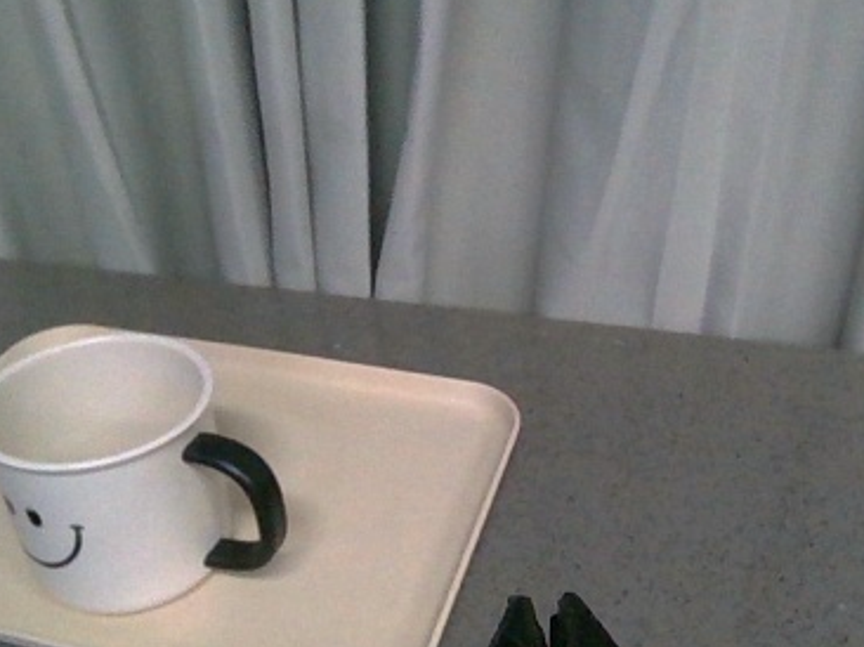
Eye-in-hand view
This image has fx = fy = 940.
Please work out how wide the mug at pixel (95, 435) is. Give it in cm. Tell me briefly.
The mug at pixel (95, 435) measures 8.4 centimetres across.
